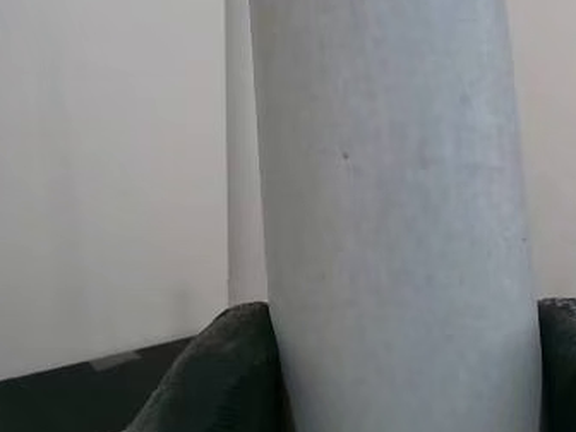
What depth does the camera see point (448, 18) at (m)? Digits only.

0.081

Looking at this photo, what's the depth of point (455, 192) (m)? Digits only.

0.079

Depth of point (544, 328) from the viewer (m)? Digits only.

0.083

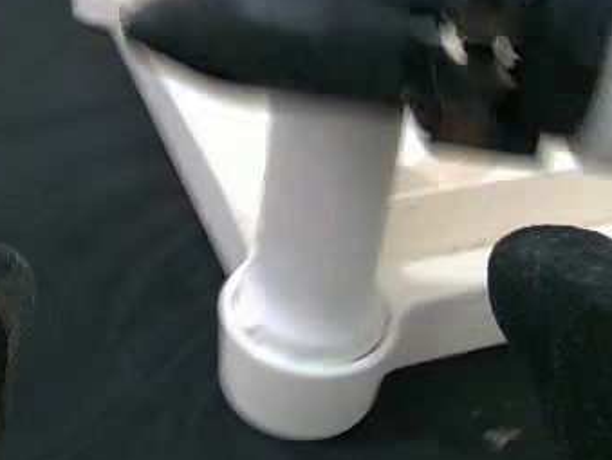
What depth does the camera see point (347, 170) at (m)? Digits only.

0.193

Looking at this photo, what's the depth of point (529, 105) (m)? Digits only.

0.155

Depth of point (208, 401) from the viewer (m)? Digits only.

0.250

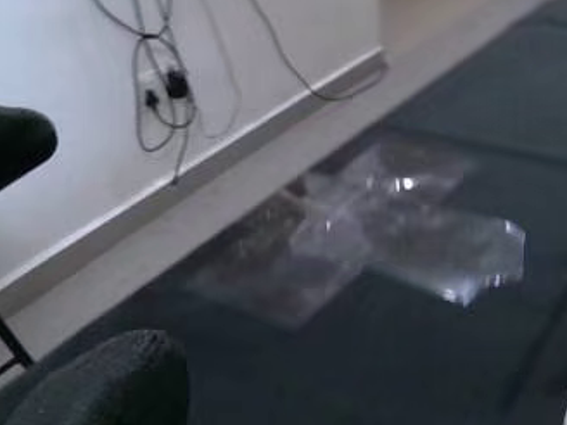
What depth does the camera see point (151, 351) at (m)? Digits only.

0.090

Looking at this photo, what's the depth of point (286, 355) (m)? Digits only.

0.218

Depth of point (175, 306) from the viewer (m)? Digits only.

0.249

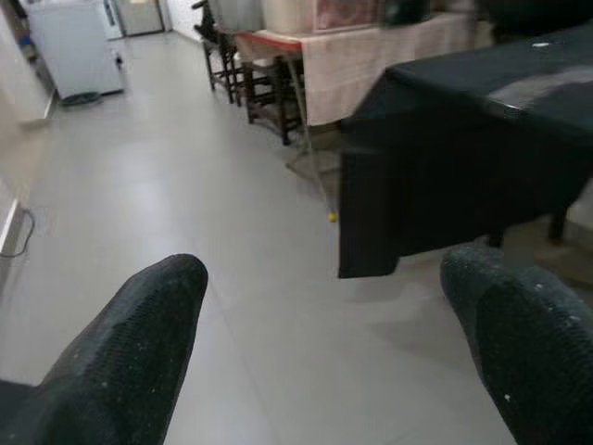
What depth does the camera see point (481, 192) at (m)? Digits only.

0.847

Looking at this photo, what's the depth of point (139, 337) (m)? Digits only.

0.067

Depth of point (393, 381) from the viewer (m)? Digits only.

0.838

